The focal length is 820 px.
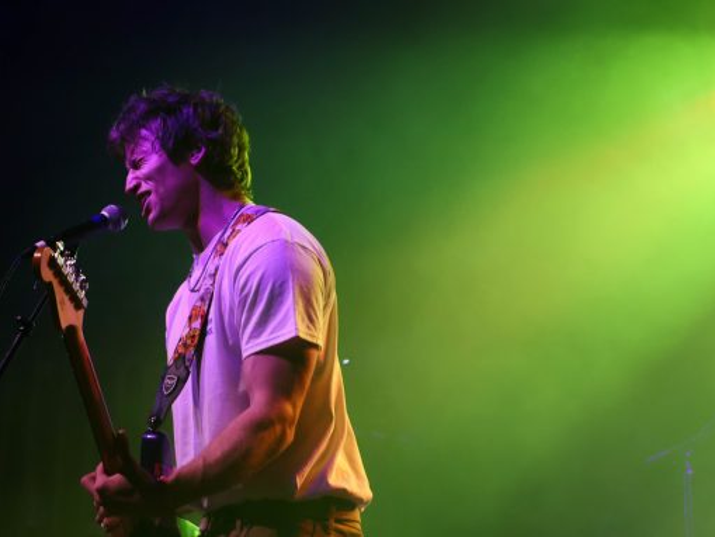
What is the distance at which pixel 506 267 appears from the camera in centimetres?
588

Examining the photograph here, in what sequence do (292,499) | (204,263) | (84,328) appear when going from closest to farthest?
1. (292,499)
2. (204,263)
3. (84,328)

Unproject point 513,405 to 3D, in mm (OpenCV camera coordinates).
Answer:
(1084, 952, 5677)

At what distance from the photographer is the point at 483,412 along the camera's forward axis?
221 inches

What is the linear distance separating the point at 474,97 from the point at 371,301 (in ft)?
5.50

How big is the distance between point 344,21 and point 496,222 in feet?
5.86

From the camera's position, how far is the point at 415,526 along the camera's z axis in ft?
17.4

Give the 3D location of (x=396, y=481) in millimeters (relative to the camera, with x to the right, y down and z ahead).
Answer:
(257, 1388, 5343)

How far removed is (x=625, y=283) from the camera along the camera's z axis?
234 inches

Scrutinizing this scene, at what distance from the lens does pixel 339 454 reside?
1841 mm

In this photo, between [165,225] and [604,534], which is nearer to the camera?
[165,225]

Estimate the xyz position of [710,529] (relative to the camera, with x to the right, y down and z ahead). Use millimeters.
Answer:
(2352, 1738, 5419)

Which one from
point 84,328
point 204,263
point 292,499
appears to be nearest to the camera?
point 292,499

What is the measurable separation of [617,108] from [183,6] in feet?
10.4

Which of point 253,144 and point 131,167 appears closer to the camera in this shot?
point 131,167

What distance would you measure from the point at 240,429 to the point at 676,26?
5.42 m

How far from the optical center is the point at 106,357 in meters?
5.17

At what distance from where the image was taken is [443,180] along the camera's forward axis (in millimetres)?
5937

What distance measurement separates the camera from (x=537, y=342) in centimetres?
580

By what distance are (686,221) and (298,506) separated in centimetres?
503

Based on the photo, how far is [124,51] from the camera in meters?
5.36

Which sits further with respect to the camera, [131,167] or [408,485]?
[408,485]

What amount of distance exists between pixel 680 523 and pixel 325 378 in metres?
4.44
